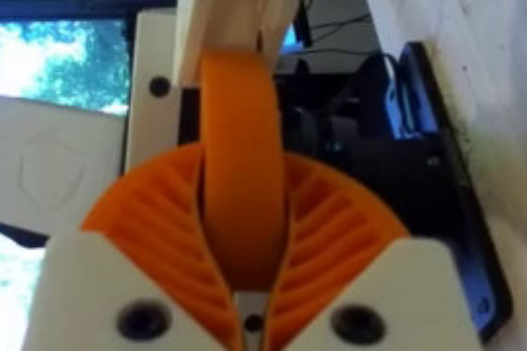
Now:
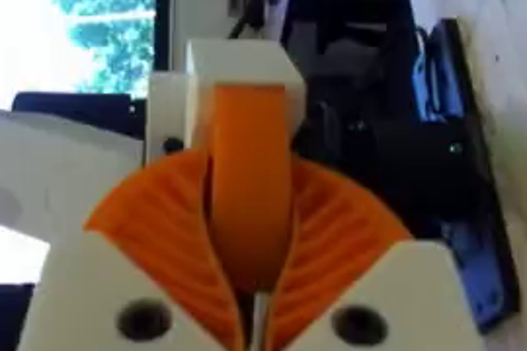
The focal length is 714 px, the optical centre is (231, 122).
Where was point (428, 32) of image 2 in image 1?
[396, 57]
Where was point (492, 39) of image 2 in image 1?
[458, 51]
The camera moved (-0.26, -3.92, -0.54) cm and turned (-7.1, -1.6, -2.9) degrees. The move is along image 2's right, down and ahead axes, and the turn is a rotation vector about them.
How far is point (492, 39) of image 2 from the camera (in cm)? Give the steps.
In image 1: (458, 51)
Lens distortion: small
Corrected for the turn = (458, 51) rotated by (7.1, 1.6, 2.9) degrees = (491, -28)
Parallax in y = -28 - 39 = -67 px
Pixels from centre = -28 - 122 = -150 px
Depth = (focal length * move down - pixels from centre * move ahead) / parallax = (714 * (-3.92) - (-150) * (-0.54)) / (-67) = (-2798.88 - 81) / (-67) = -2879.88 / (-67) = 43.0 cm
